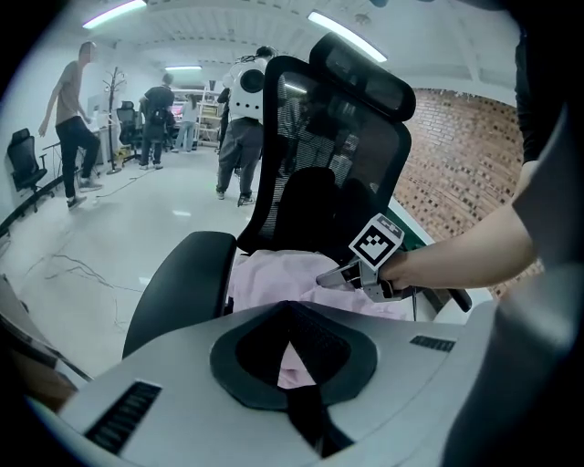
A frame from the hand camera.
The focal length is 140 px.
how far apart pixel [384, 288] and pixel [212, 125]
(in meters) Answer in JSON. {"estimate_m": 5.41}
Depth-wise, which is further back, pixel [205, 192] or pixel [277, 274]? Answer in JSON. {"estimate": "pixel [205, 192]"}
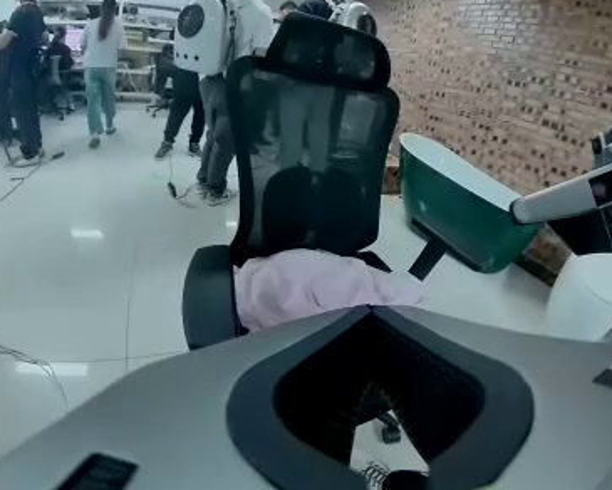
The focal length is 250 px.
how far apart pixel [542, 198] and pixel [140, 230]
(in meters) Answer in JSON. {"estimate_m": 1.79}
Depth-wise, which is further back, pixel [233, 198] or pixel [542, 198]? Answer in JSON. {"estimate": "pixel [233, 198]"}
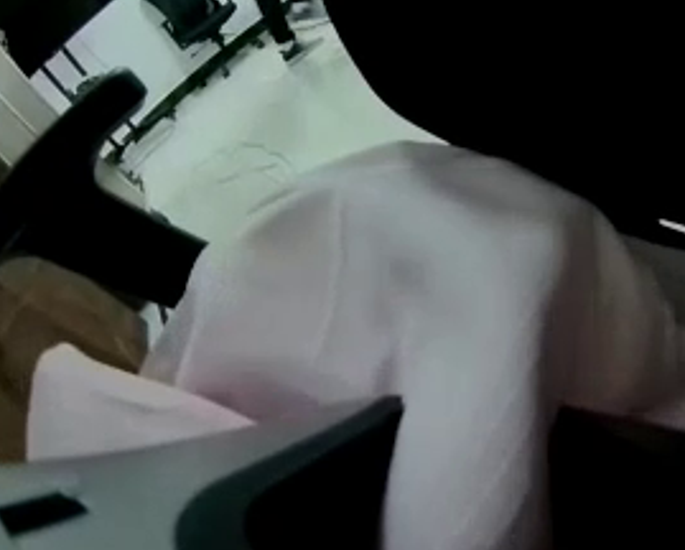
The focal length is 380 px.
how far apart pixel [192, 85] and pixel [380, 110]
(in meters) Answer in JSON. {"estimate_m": 2.77}
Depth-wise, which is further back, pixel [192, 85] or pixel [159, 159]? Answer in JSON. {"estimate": "pixel [192, 85]"}
